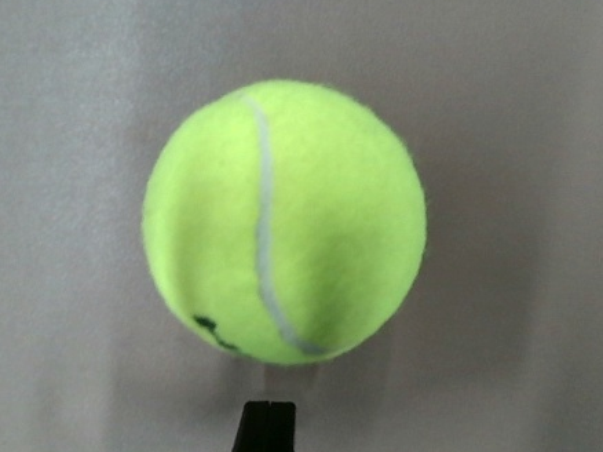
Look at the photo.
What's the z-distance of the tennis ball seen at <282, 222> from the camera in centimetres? 10.8
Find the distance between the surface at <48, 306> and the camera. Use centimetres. 15.5
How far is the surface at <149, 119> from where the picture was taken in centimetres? 15.0
